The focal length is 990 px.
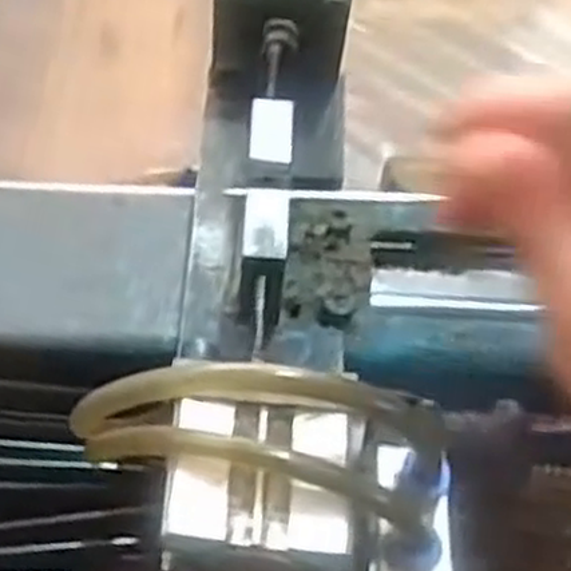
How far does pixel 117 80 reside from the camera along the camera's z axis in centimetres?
56.4

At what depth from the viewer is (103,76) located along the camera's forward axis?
0.565 meters

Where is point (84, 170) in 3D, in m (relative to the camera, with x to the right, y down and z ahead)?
(-0.111, -0.064, 0.539)

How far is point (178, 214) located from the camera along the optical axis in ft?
1.338

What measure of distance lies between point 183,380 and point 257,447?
0.028m

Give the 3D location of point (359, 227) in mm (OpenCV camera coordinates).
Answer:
(29, -24, 412)

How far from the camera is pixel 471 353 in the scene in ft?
1.309

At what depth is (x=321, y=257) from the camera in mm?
406

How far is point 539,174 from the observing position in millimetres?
276

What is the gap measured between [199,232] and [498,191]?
5.73 inches

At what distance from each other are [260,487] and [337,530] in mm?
24

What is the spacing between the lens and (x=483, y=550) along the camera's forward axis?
42.8 cm

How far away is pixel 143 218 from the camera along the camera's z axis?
41.2 cm

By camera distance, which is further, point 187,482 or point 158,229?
point 158,229

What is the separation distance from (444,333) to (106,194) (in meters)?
0.150

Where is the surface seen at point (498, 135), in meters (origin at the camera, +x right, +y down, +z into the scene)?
(0.056, -0.040, 0.273)

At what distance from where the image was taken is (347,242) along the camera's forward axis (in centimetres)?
40.9

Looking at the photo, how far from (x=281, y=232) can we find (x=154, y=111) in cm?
24.1

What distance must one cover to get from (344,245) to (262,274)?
0.253ft
